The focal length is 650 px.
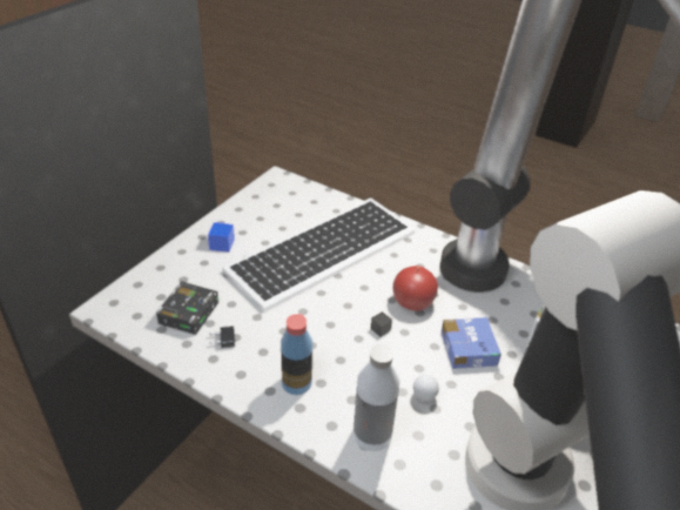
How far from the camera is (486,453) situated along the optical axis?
863mm

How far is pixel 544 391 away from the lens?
2.376ft

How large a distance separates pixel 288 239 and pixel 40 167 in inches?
18.09

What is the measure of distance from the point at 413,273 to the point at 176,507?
44.82 inches

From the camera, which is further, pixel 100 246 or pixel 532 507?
pixel 100 246

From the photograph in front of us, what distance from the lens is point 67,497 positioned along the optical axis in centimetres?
181.0

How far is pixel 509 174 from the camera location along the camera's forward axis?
40.12 inches

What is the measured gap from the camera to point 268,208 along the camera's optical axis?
4.343 feet

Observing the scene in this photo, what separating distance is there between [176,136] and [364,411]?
841 mm

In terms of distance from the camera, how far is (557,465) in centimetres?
85.2

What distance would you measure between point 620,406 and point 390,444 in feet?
1.449

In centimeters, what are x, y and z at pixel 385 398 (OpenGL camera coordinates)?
(5.8, -18.2, -82.6)

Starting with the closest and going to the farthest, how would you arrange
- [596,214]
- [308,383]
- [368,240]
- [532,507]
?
[596,214] → [532,507] → [308,383] → [368,240]

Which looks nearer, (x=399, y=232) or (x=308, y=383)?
(x=308, y=383)

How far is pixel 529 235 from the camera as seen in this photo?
2810mm

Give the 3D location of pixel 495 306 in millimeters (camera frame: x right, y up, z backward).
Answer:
(269, -88, -1129)

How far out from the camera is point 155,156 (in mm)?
1396

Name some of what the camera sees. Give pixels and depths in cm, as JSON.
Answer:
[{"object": "box", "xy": [470, 342], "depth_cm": 102.2}, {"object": "bottle", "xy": [296, 355], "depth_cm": 91.0}, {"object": "block", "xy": [381, 323], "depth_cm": 105.0}, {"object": "keyboard", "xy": [316, 254], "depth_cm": 119.1}]
